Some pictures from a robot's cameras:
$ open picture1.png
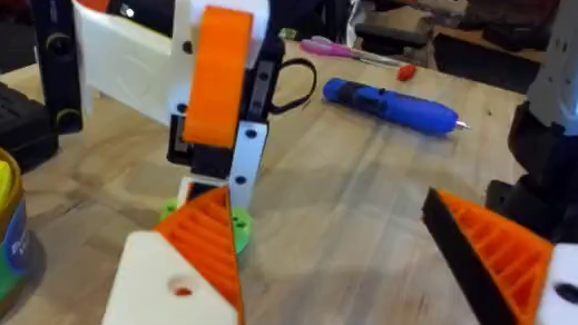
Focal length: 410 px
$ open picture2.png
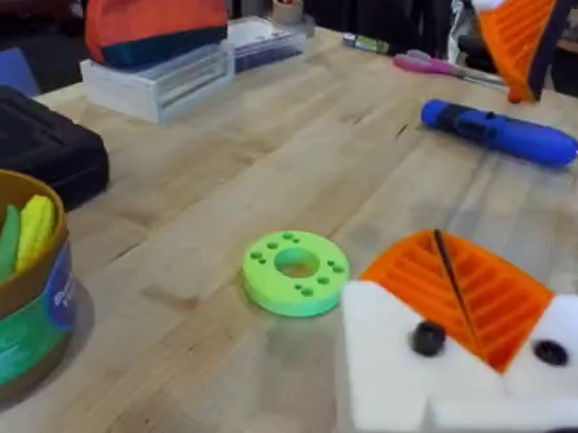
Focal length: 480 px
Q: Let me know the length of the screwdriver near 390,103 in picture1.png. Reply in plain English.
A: Along its longest axis, the screwdriver near 390,103 in picture1.png measures 22.6 cm.
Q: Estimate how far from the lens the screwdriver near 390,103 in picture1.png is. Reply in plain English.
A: Measured from the camera, the screwdriver near 390,103 in picture1.png is 61.5 cm away.
